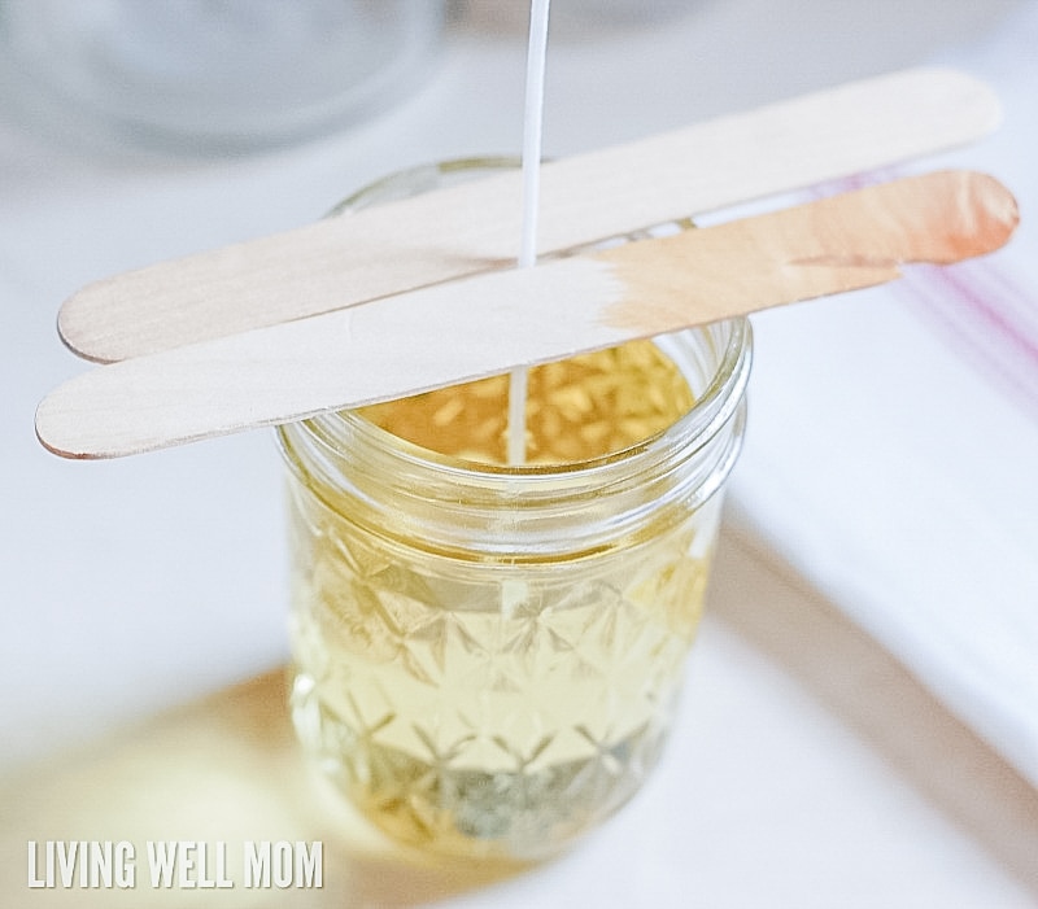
> I'd like to know the width of the glass mason jar at x=501, y=607. Use a full sentence.
The true width of the glass mason jar at x=501, y=607 is 73 mm.
> need distance the glass mason jar at x=501, y=607 to the threaded jar neck at x=536, y=490
Use a full sentence.
Measured in 3D, the distance from the glass mason jar at x=501, y=607 to the threaded jar neck at x=536, y=490 is 33 mm.
> How far from the wooden popsicle stick at x=527, y=319 is the jar rim at x=651, y=445? Use a full sentence.
The actual distance between the jar rim at x=651, y=445 and the wooden popsicle stick at x=527, y=319 is close to 27 mm.
> The wooden popsicle stick at x=527, y=319, the jar rim: bigger? Use a full sentence.
If the wooden popsicle stick at x=527, y=319 and the jar rim were placed side by side, the bigger would be the wooden popsicle stick.
> What is the length of the threaded jar neck at its widest or tallest, whichever is longer? Use a full sentence.
The estimated length of the threaded jar neck is 63 mm.
> If I'm looking through this camera, how far away is the glass mason jar at x=501, y=607? Use a full sentence.
Along the camera's viewing axis, the glass mason jar at x=501, y=607 is 373 mm out.
